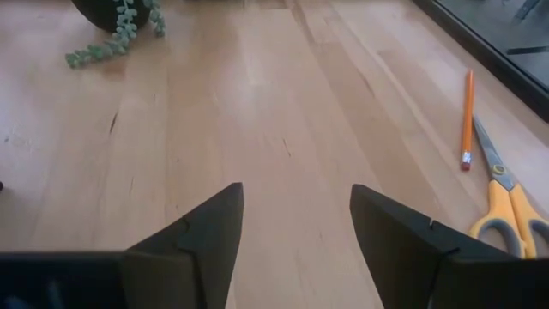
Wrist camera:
If a hook dragged the orange pencil located at (467,112) horizontally until it reached the nearer side edge of the picture, would it move left or right?
(a) right
(b) left
a
Turned upside down by a half turn, would the image show the scissors located at (513,218) in its left half?
(a) yes
(b) no
a
